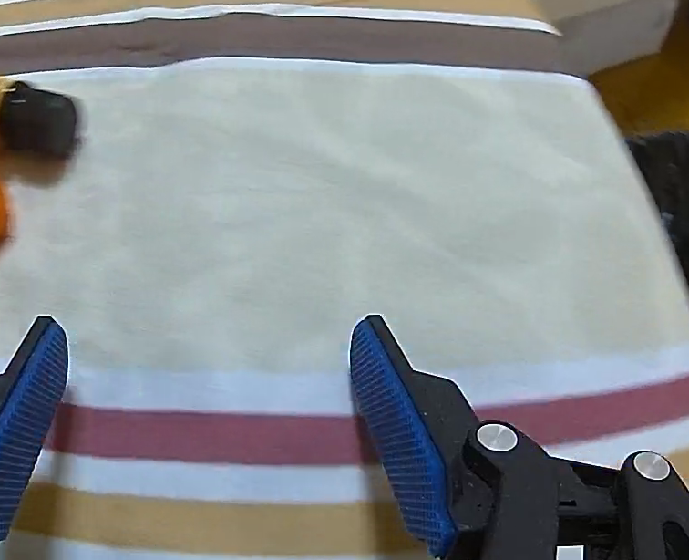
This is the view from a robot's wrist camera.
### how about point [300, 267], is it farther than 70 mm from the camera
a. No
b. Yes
b. Yes

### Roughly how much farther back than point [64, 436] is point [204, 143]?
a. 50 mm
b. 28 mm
a. 50 mm

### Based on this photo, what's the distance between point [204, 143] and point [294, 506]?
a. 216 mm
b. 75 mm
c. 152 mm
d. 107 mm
d. 107 mm

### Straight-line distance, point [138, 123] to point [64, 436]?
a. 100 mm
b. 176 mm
a. 100 mm

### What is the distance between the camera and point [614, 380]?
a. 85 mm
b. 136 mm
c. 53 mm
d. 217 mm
b. 136 mm

